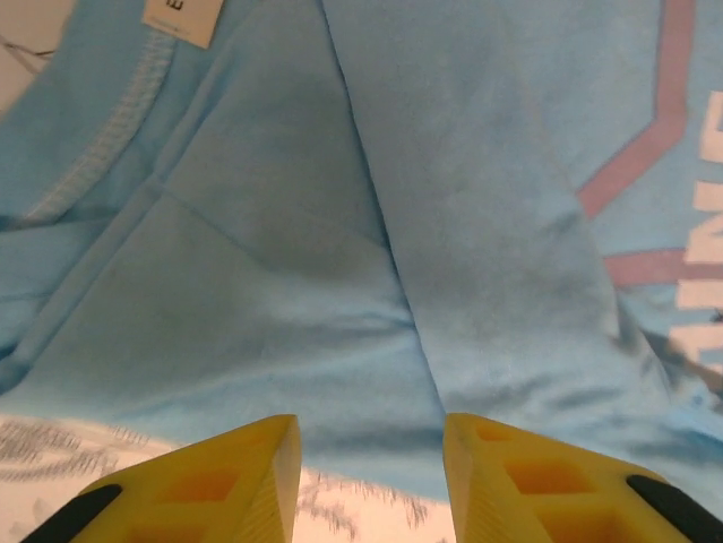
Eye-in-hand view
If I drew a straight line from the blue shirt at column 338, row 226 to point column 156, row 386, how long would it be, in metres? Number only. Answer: 0.065
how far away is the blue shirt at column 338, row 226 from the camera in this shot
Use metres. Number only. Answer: 0.127
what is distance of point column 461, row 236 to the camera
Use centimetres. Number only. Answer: 13.2
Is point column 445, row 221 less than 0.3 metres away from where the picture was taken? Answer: Yes
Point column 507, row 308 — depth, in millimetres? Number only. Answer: 134
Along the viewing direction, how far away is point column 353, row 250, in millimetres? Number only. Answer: 128
